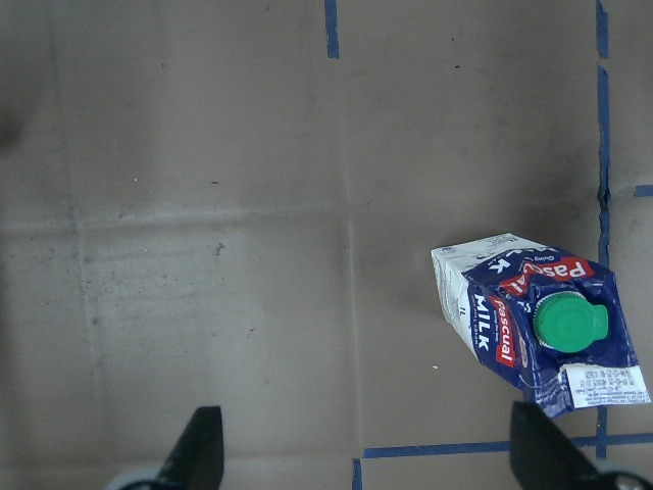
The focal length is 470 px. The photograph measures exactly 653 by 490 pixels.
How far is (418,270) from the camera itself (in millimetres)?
443

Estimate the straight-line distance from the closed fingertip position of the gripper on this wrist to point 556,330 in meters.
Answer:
0.145

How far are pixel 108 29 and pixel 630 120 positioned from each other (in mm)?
475

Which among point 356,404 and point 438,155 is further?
point 356,404

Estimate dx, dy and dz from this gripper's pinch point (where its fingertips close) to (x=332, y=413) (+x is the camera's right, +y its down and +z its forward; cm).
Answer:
(-0.8, 10.6, 30.0)

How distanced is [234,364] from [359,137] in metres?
0.245

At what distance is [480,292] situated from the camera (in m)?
0.302

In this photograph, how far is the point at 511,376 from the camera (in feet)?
0.928

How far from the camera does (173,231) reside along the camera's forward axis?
1.452 ft

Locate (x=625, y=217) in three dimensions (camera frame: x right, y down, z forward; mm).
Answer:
(273, -25, 434)

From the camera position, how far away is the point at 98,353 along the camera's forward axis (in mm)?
457

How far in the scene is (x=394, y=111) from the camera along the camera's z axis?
427mm

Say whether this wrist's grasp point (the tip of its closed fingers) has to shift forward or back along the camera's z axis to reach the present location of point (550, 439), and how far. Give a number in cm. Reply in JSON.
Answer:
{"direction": "back", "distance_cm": 4.0}

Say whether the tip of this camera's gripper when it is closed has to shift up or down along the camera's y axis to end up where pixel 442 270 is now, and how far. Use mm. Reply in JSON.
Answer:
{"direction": "up", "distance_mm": 37}

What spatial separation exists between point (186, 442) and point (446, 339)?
0.361m

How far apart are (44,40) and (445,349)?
465 mm

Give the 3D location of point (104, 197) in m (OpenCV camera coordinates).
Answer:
(-0.208, -0.044, 0.440)

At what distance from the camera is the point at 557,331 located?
254 mm

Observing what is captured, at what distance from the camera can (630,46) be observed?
417 mm

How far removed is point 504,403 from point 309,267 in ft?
0.749

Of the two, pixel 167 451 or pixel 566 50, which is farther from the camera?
pixel 167 451

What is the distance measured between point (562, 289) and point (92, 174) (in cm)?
39.9

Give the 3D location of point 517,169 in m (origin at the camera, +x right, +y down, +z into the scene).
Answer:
(0.172, -0.068, 0.431)

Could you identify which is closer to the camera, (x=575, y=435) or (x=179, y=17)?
(x=179, y=17)

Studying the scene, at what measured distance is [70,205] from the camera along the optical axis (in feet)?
1.448
